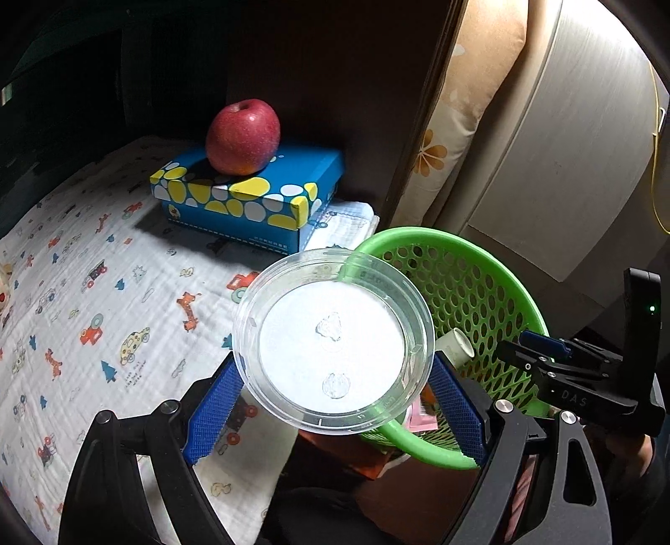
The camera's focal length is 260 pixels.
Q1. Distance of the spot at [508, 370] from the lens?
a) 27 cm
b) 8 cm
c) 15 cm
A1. a

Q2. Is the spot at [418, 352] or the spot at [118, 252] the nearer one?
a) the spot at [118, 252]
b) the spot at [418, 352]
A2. b

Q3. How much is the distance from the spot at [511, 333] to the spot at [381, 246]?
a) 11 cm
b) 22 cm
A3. b

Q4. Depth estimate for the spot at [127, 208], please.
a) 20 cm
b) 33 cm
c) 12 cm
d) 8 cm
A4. b

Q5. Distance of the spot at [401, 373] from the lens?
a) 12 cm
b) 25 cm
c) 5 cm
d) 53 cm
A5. a

